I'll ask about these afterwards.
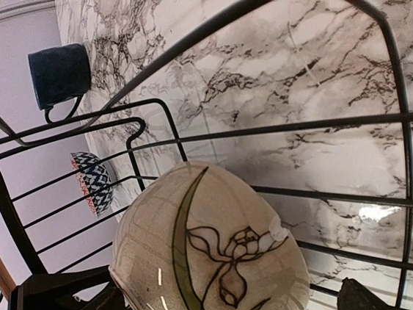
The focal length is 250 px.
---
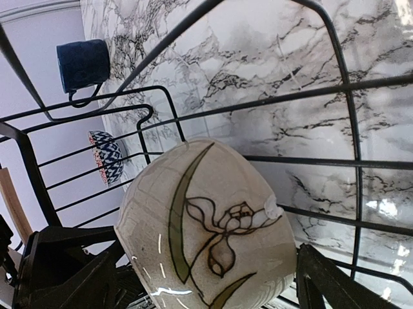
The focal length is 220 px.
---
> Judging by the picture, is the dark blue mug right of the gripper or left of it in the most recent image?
left
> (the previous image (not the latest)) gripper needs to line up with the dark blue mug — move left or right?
left
